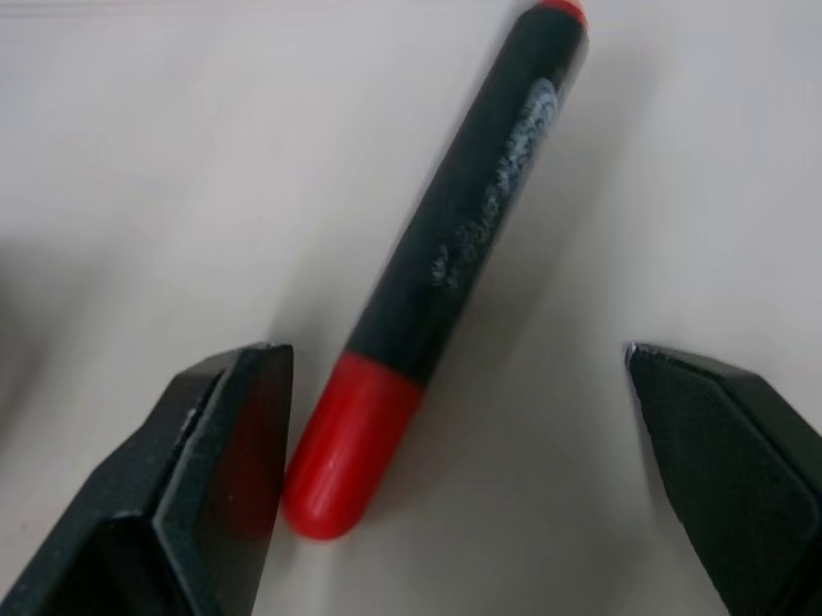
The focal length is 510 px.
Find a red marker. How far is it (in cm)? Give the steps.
Location: (387, 365)
Opposite edges: (397, 249), (472, 284)
Apparent size = √((472 − 397)² + (284 − 249)²) = 83 px
Actual size ≈ 1.5 cm
Depth = focal length × actual size ÷ apparent size = 510 × 1.5 ÷ 83 = 9.2 cm
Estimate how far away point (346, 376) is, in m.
0.091
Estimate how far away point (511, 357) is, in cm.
10.2
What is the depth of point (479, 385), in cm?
10.1
